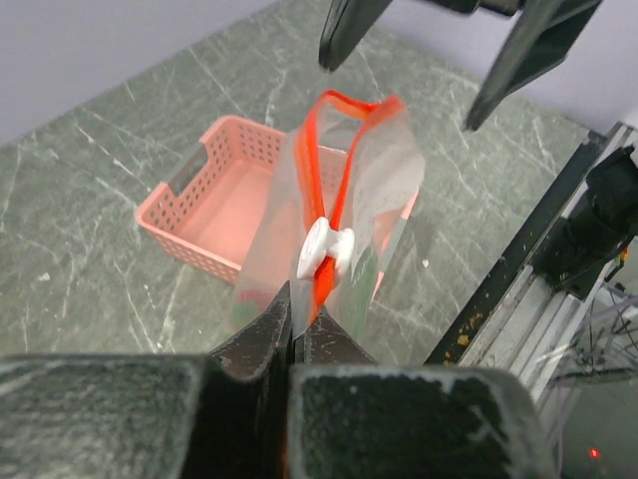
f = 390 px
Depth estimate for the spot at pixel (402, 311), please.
approximately 48.8 cm

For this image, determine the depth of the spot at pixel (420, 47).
approximately 80.4 cm

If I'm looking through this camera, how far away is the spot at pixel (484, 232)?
approximately 55.7 cm

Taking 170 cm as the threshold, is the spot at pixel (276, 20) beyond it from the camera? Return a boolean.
false

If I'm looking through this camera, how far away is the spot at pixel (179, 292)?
approximately 49.5 cm

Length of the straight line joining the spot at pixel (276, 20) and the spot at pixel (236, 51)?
approximately 14.1 cm

